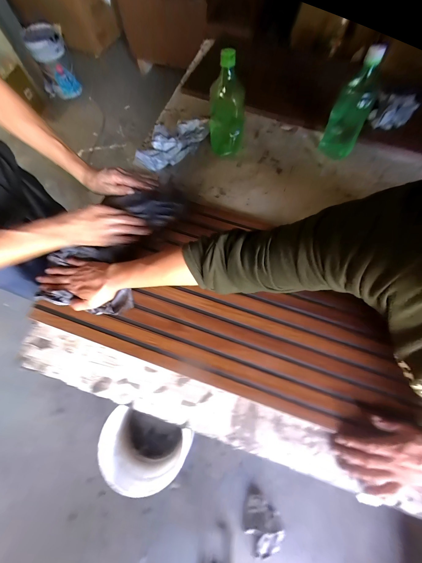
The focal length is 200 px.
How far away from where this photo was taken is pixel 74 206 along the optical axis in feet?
5.214

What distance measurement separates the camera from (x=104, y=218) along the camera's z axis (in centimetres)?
40.0

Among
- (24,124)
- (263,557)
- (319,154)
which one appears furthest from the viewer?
(263,557)

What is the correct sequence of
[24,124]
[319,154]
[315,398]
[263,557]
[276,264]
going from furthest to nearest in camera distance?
[263,557] > [319,154] > [24,124] > [315,398] > [276,264]

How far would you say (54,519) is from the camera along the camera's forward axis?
3.011ft

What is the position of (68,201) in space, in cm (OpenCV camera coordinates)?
(-110.6, -62.5, 156.1)

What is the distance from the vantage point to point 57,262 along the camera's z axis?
1.387 ft

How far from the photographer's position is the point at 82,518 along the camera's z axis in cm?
92.3

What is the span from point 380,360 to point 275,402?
0.721 feet

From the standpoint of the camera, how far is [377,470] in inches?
12.16

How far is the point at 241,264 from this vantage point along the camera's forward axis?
254 mm

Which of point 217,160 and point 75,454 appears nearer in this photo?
point 217,160

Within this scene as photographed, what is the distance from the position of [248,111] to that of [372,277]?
27.57 inches

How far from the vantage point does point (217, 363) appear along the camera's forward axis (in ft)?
1.216

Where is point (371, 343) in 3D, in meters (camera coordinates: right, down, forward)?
(0.313, 0.121, 0.392)

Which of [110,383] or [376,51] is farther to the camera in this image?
[376,51]

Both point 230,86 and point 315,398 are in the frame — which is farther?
point 230,86

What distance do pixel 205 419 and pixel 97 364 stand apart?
0.739 ft

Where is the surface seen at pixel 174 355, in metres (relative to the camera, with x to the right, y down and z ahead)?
(-0.068, 0.137, 0.375)

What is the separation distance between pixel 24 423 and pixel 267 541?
1289 millimetres

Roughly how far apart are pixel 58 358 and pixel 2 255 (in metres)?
0.207

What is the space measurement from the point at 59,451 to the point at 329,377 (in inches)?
53.00

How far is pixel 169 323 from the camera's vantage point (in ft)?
1.295
